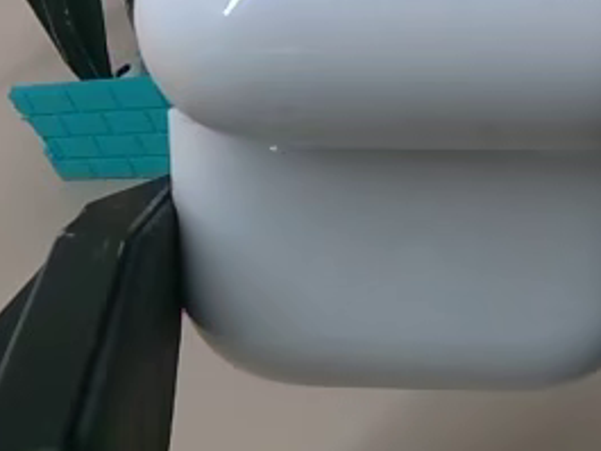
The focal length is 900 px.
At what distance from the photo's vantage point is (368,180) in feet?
0.276

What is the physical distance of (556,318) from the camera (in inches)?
3.41

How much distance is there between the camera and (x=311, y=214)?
0.086 meters

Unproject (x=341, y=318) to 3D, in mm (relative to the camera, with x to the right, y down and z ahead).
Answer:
(4, 9, 89)

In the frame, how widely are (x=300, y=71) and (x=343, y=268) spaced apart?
2.3 cm

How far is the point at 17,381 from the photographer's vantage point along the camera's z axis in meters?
0.066

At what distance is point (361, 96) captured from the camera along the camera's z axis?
0.235 feet

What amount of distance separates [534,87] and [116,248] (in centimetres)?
3.8

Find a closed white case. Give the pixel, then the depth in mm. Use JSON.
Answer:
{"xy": [425, 168], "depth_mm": 83}

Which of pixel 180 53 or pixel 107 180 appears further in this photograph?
pixel 107 180

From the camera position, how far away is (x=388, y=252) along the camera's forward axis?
0.086 m

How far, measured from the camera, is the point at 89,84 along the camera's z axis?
8.96 inches

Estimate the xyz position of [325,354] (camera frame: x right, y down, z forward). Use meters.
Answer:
(0.002, 0.013, 0.091)

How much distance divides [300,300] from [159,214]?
16mm

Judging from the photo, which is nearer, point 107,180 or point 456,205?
point 456,205

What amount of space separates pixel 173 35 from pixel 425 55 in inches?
0.80

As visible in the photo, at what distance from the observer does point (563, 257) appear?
0.279 feet
